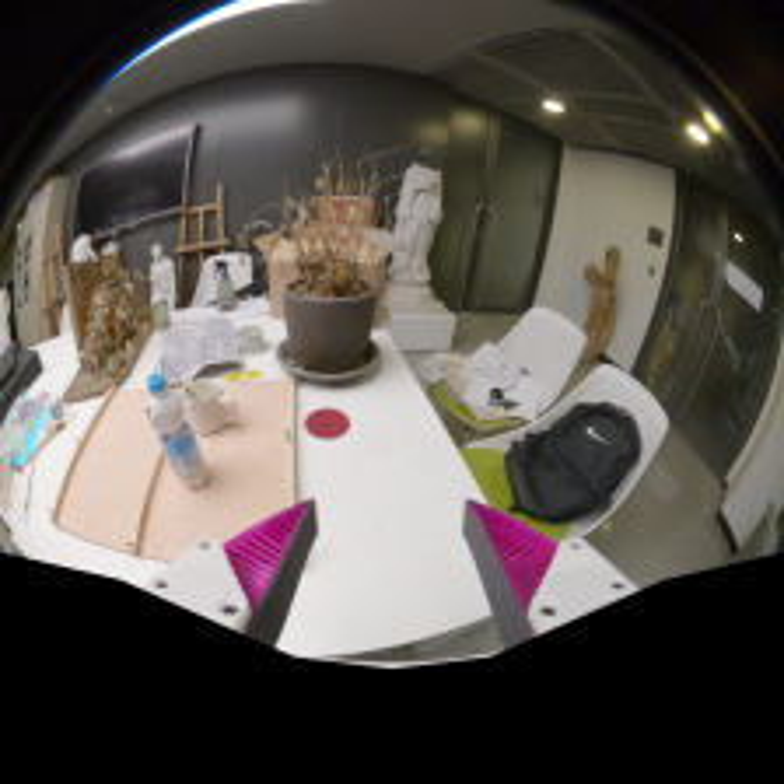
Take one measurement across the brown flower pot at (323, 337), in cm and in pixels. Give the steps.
Real size ≈ 19.0 cm
Edges: (287, 327), (367, 331)
Apparent size = sqrt((367 - 287)^2 + (331 - 327)^2) = 80 px
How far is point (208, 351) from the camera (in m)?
0.763
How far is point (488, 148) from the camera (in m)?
2.469
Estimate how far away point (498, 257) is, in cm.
337.9
